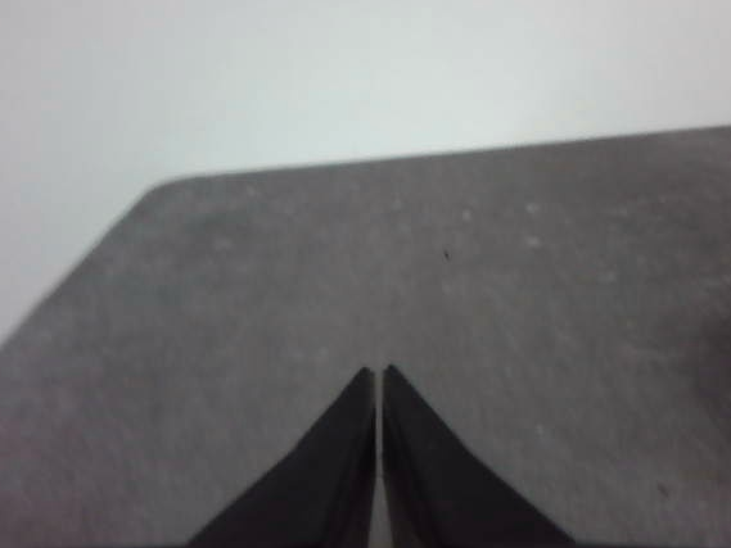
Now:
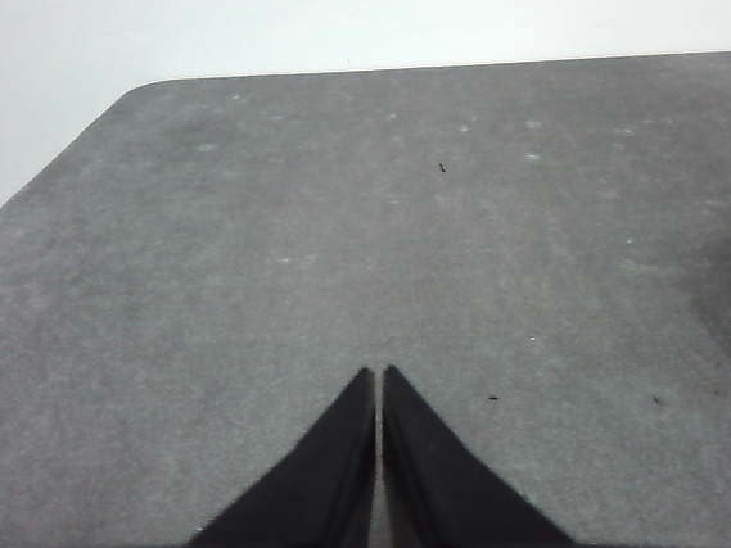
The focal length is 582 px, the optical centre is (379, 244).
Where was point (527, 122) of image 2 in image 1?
[526, 206]
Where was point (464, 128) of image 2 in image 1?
[467, 214]
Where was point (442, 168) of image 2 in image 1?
[447, 256]
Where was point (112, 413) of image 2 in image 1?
[137, 519]
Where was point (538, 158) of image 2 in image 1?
[539, 242]
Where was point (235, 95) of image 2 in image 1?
[250, 189]
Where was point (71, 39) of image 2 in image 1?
[97, 144]
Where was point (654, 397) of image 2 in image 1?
[659, 486]
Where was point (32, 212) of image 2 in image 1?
[61, 314]
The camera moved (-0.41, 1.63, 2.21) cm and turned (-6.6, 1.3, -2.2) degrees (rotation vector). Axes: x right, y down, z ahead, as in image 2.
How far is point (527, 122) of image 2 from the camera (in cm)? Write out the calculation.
Same point in image 1: (526, 206)
Lens distortion: small
Without the rotation = (526, 206) rotated by (6.6, -1.3, 2.2) degrees = (517, 144)
Shift in y = 144 − 122 = 22 px
Pixels from centre = 144 − 244 = -100 px
Depth = (focal length × move down − pixels from centre × move ahead) / shift = (582 × 1.63 − (-100) × 2.21) / 22 = (948.66 − (-221)) / 22 = 1169.66 / 22 = 53.2 cm
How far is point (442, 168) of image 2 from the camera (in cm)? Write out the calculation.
Same point in image 1: (447, 256)
Lens distortion: small
Without the rotation = (447, 256) rotated by (6.6, -1.3, 2.2) degrees = (435, 191)
Shift in y = 191 − 168 = 23 px
Pixels from centre = 191 − 244 = -53 px
Depth = (focal length × move down − pixels from centre × move ahead) / shift = (582 × 1.63 − (-53) × 2.21) / 23 = (948.66 − (-117.13)) / 23 = 1065.79 / 23 = 46.3 cm
